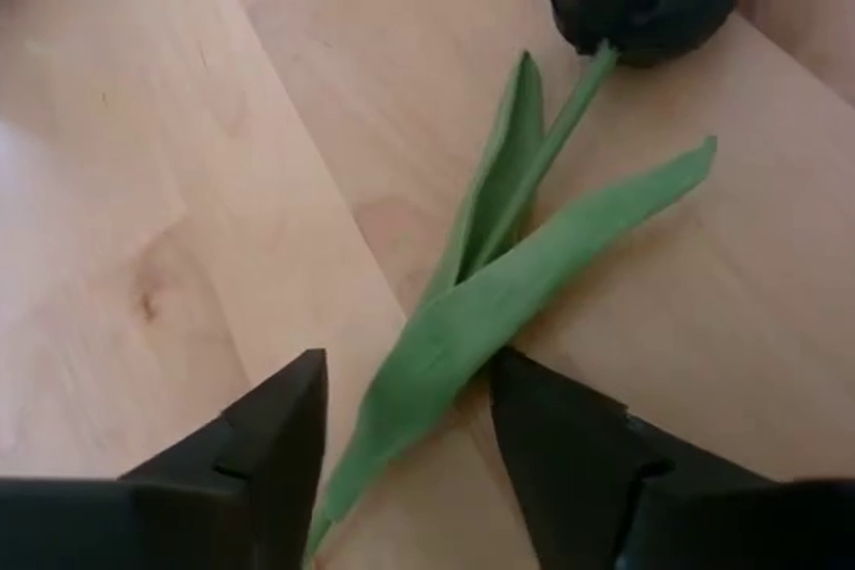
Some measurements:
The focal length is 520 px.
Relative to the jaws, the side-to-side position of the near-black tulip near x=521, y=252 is 18mm to the right.
